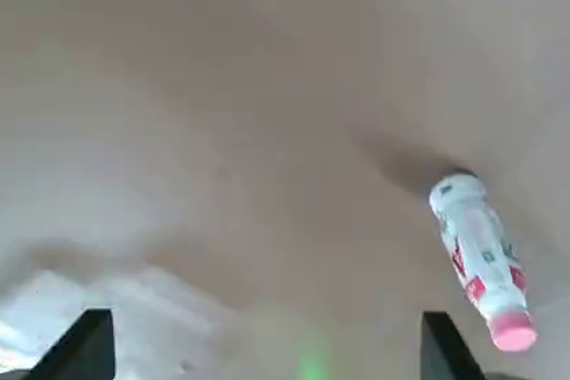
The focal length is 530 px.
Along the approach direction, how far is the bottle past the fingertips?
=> About 37.5 centimetres
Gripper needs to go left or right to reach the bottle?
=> Right
